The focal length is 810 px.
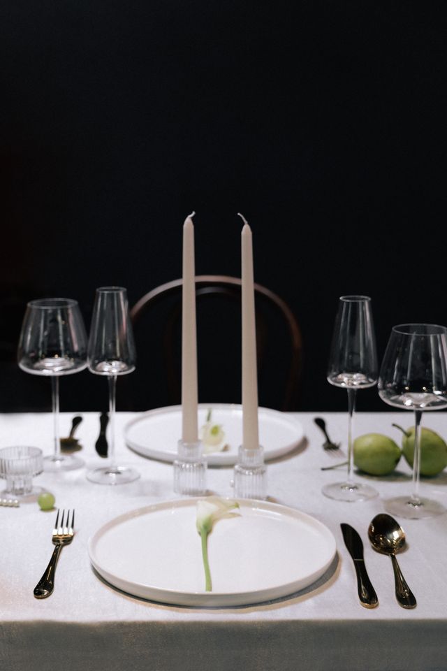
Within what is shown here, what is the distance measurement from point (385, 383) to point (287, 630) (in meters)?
0.42

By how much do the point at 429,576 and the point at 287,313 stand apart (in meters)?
1.15

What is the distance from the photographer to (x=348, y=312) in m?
1.25

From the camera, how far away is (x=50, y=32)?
3.02 metres

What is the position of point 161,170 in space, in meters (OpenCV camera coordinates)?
(-0.24, -0.64, 3.13)

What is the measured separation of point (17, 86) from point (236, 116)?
84 cm

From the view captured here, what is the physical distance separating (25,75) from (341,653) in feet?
8.82

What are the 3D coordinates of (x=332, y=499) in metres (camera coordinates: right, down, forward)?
(0.17, 0.25, 1.24)

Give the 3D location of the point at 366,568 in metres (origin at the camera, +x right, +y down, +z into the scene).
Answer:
(0.18, 0.29, 1.01)

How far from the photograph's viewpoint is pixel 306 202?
3.16 meters

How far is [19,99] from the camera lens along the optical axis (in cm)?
307

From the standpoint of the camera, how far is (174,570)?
3.20ft

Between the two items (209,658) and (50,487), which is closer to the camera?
(209,658)

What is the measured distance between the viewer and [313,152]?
3.12m

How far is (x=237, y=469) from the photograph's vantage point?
4.00 feet

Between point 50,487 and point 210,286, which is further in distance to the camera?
point 210,286

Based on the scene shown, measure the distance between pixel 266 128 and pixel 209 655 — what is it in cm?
250

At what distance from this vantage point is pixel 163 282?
321 cm

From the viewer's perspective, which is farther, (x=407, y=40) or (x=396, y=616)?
(x=407, y=40)

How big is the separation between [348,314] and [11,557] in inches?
23.8

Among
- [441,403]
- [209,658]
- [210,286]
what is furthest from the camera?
[210,286]

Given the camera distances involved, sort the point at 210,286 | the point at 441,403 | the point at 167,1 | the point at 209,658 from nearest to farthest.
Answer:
the point at 209,658, the point at 441,403, the point at 210,286, the point at 167,1

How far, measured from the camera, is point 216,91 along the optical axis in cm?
306
